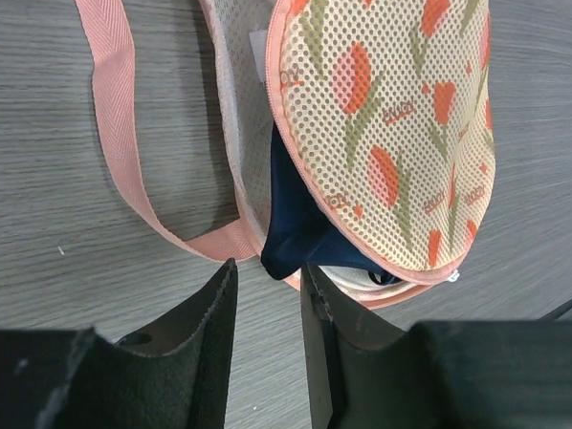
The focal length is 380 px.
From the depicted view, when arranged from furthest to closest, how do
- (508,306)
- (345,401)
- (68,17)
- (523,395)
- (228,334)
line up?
1. (508,306)
2. (68,17)
3. (228,334)
4. (345,401)
5. (523,395)

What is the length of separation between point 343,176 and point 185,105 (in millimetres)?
82

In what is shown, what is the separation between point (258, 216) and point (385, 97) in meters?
0.08

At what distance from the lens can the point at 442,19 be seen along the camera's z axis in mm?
185

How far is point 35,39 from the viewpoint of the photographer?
0.14 m

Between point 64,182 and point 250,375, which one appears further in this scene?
point 250,375

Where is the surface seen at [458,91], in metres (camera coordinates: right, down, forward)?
(0.093, -0.067, 0.204)

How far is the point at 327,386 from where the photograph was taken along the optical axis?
72 mm

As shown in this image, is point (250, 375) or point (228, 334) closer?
point (228, 334)

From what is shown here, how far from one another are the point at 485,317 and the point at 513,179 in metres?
0.14

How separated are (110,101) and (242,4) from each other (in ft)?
0.27

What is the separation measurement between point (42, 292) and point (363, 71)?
0.551ft

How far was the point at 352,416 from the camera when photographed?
2.42 inches

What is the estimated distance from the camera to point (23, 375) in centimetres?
3.1

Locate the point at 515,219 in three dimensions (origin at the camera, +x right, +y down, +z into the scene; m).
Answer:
(0.223, 0.005, 0.366)

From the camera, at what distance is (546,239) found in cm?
41.1

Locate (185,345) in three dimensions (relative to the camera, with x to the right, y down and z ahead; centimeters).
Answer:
(-1.8, 2.3, 6.5)

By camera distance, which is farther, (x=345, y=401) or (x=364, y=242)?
(x=364, y=242)

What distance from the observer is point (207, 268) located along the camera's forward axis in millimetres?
195

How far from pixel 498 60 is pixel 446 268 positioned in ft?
0.68

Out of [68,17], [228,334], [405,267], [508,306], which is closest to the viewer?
[228,334]

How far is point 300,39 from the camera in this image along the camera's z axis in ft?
0.49

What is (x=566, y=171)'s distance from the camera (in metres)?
0.41
